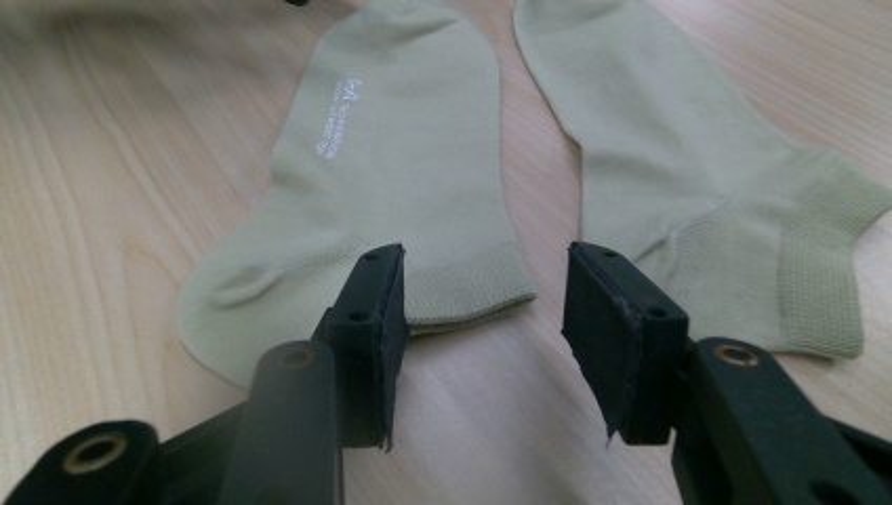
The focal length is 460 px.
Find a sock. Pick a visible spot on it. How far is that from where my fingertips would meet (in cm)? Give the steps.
Where the fingertips would meet: pixel (481, 278), depth: about 11.2 cm
Sock: pixel (735, 211), depth: about 14.9 cm
Ahead = object depth - fingertip depth = 14.9 - 11.2 = 3.7 cm
Right of the fingertips: about 8.6 cm
Down from the fingertips: about -2.0 cm
Distance = sqrt(ahead^2 + right^2 + down^2) = sqrt(3.7^2 + 8.6^2 + (-2.0)^2) = 9.6 cm
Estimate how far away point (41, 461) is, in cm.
5.1
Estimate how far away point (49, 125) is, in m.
0.177
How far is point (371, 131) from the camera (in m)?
0.172
